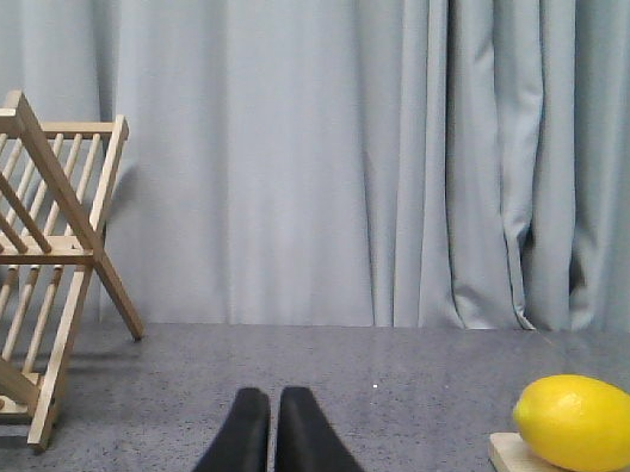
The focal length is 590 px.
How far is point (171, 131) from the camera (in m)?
0.757
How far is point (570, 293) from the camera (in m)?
0.771
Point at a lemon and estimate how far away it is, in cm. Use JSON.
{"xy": [586, 426], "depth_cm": 37.7}
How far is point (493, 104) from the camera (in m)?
0.710
